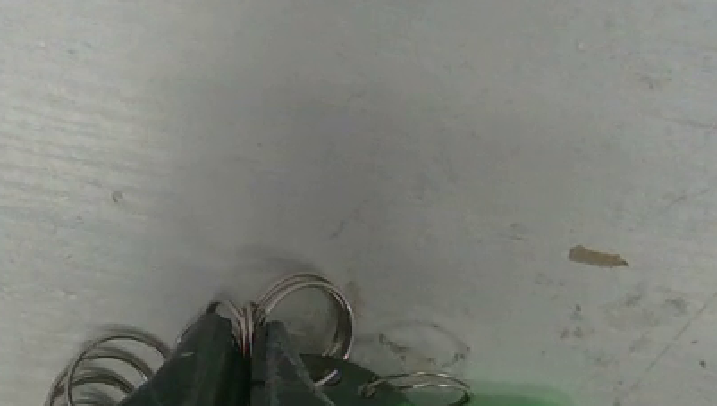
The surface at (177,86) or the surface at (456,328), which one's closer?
It looks like the surface at (177,86) is nearer.
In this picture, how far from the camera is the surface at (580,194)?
Around 157 millimetres.
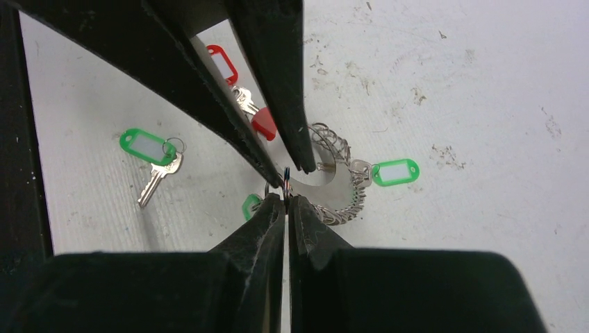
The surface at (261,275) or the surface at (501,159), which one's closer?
It looks like the surface at (261,275) is nearer.
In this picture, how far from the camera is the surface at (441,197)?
Around 284 millimetres.
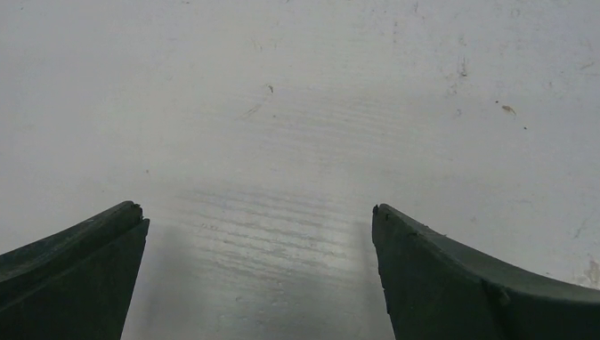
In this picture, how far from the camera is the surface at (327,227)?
Around 176 millimetres.
